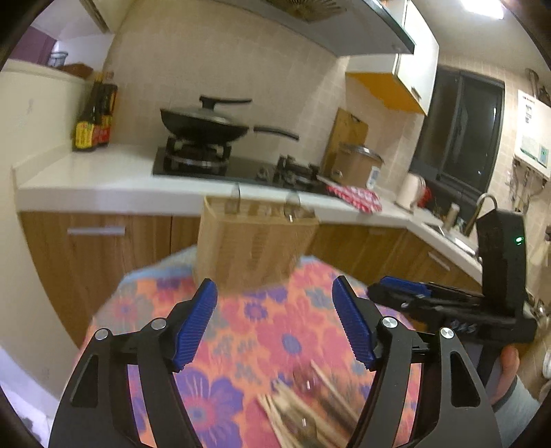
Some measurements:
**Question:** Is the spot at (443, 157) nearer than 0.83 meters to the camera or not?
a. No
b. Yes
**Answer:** a

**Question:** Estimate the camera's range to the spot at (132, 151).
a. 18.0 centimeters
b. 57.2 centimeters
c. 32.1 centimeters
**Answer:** b

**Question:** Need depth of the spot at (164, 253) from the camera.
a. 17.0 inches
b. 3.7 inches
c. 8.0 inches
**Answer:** a

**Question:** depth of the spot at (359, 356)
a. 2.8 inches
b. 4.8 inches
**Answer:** a

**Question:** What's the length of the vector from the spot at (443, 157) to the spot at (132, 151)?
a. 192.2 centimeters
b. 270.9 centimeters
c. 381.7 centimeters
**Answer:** a

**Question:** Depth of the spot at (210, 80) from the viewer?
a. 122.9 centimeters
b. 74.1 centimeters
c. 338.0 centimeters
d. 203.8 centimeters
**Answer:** b

